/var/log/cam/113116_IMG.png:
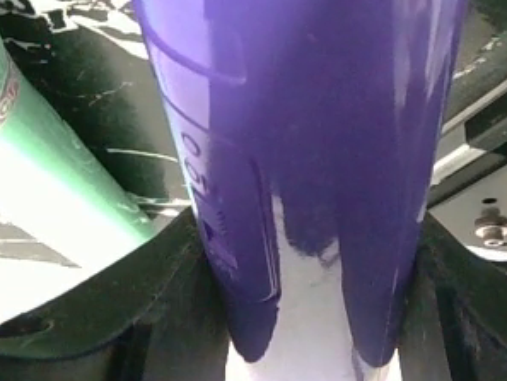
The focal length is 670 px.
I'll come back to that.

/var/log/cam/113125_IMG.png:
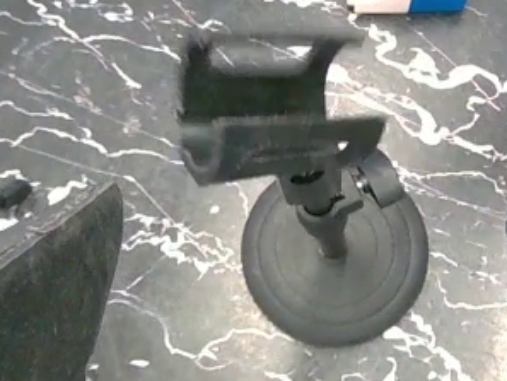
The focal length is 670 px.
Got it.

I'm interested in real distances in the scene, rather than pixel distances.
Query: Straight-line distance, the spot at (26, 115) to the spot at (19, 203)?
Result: 0.064 metres
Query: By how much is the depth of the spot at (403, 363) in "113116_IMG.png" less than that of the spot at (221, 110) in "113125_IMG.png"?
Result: 0.068 metres
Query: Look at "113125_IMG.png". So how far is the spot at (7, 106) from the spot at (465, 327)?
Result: 0.338 metres
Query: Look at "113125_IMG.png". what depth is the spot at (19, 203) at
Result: 0.453 metres
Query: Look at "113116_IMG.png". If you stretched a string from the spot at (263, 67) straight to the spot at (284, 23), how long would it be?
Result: 0.006 metres
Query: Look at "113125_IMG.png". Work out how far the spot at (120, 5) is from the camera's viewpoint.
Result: 0.486 metres
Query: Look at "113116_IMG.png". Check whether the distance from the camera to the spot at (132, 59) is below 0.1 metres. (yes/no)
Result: no
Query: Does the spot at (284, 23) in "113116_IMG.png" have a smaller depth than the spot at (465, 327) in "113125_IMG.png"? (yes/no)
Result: yes
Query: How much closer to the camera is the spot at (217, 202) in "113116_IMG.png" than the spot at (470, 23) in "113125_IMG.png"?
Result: 0.361 metres
